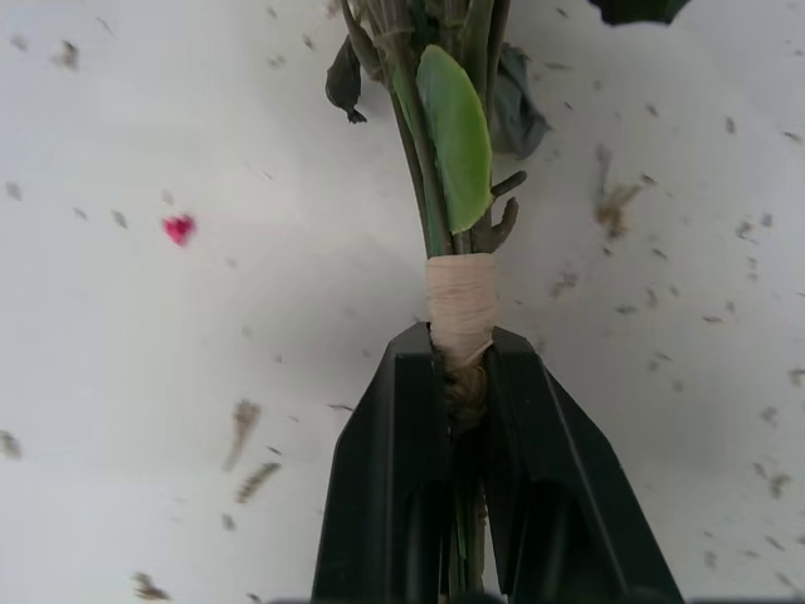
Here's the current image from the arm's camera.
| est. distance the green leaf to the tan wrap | 0.03 m. |
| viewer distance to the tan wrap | 0.08 m. |
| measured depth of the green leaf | 0.08 m. |
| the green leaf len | 0.03 m. |
